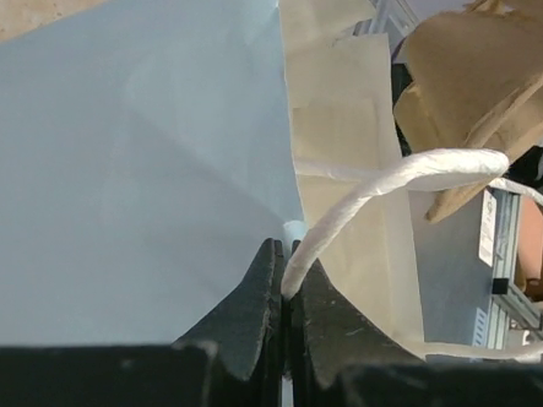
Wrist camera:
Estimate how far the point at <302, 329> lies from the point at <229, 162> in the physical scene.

8 cm

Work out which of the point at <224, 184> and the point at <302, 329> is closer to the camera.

the point at <302, 329>

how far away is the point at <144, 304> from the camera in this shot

17 cm

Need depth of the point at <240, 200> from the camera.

16 cm

